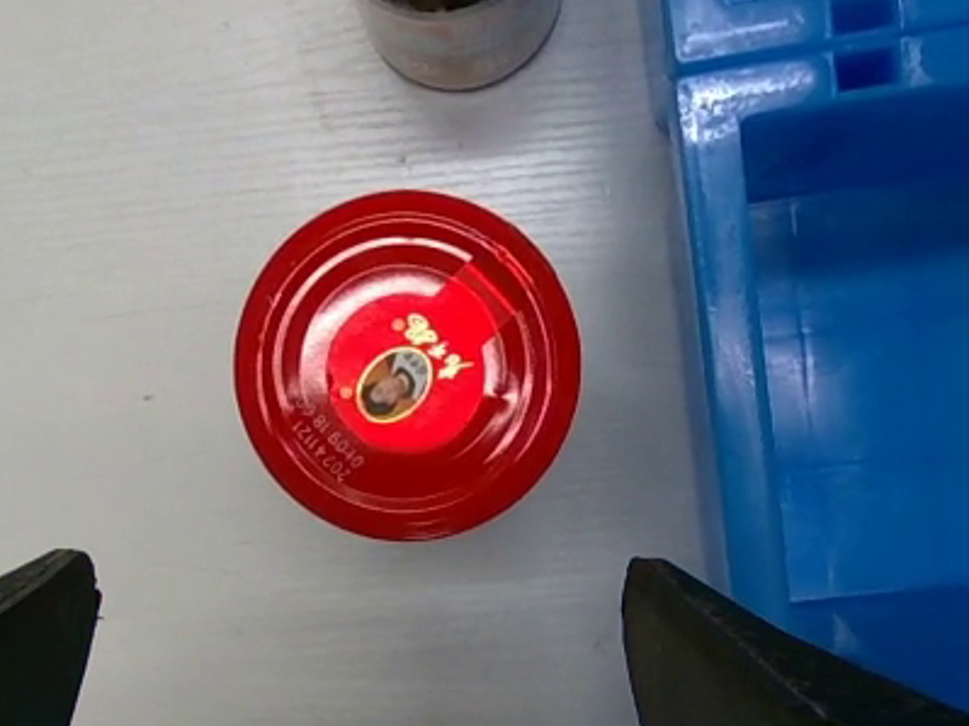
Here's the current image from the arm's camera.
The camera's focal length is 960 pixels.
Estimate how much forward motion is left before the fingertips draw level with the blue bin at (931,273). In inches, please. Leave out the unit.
5.7
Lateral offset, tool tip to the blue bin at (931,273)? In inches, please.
right by 6.6
